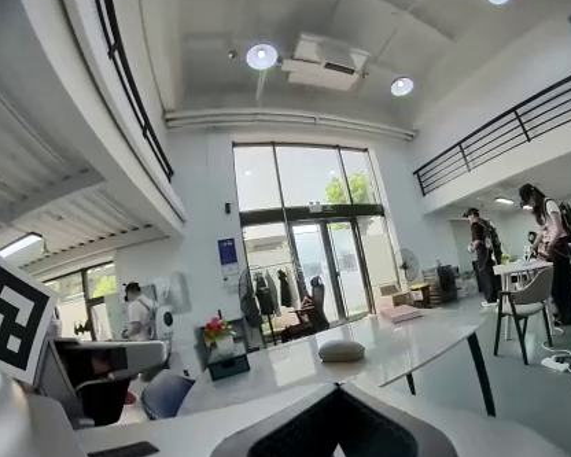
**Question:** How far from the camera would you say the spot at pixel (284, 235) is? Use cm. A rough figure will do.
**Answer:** 431 cm

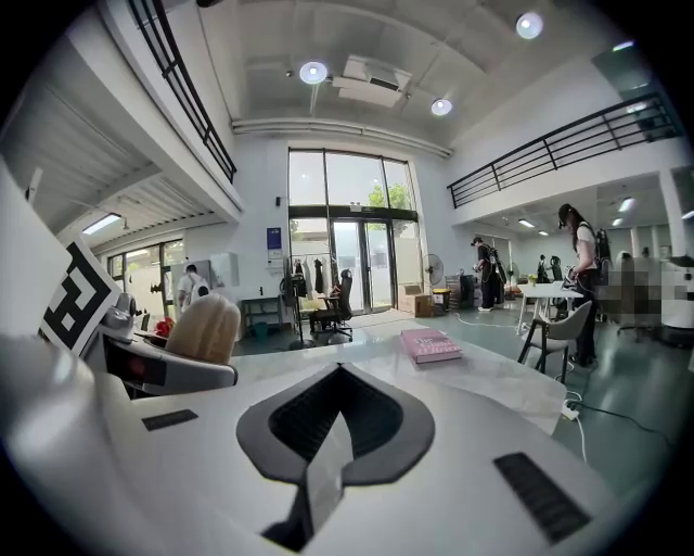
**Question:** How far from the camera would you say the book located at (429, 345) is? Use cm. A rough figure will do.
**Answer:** 53 cm

